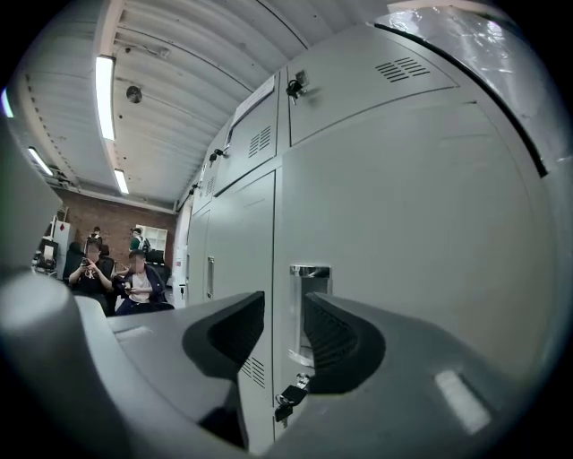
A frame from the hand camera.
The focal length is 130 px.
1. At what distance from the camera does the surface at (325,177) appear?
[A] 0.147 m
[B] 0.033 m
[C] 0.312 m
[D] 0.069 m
[A]
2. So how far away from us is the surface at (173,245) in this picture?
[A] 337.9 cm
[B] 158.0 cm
[A]
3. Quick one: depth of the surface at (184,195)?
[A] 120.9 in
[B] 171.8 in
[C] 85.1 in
[A]
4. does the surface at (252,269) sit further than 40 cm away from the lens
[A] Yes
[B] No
[B]
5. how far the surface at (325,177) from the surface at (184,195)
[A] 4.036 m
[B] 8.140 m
[A]
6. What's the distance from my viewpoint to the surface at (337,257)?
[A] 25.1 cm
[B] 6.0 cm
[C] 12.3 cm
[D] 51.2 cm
[C]
